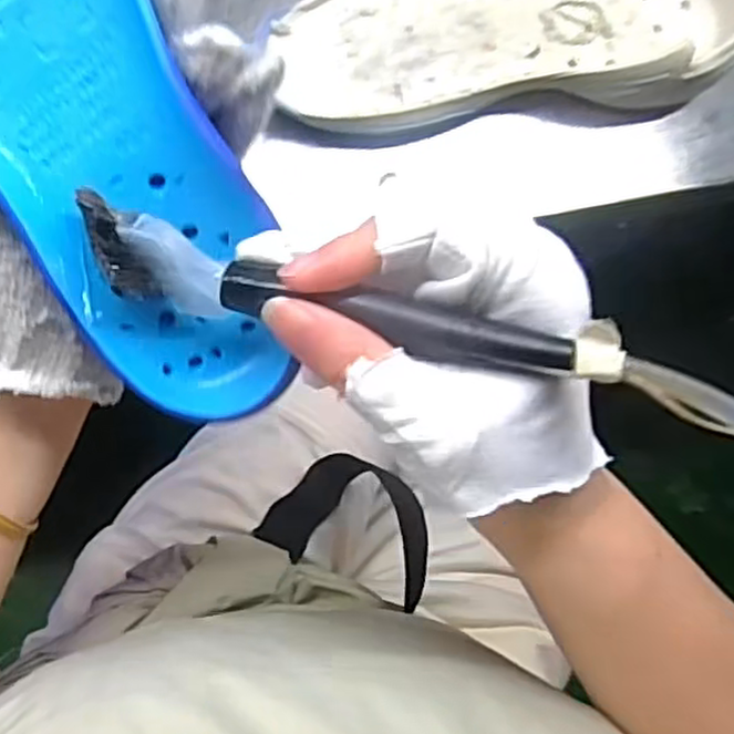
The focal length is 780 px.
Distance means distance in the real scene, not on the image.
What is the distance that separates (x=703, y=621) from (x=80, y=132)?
0.254m

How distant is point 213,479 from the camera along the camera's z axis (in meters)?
0.464

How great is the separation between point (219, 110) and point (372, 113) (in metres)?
0.257

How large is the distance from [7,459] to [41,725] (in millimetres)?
106

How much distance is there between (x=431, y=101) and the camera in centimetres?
51.5

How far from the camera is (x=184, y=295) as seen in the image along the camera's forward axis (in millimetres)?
256

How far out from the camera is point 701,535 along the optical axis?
1360 millimetres

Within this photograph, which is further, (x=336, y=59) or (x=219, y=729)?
(x=336, y=59)

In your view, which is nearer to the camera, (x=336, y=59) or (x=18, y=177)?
(x=18, y=177)

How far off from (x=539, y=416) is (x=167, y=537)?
27.8 centimetres

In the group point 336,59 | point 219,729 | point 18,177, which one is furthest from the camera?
point 336,59

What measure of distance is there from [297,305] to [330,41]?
0.342 metres

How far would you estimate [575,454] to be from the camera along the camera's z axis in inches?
9.88

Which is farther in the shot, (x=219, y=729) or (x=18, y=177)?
(x=18, y=177)

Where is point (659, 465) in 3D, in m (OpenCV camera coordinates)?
(0.426, 0.165, 1.347)

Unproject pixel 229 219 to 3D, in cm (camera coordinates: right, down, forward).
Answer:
(-4.9, -4.8, 26.8)

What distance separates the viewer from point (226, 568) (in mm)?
402

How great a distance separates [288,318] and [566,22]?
391 mm

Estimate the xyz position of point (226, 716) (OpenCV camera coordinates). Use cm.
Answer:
(-4.1, 10.3, 21.6)

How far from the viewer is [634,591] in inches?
10.40

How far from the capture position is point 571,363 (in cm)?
22.9

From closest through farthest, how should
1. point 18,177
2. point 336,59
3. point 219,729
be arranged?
point 219,729
point 18,177
point 336,59

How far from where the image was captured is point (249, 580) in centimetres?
40.1
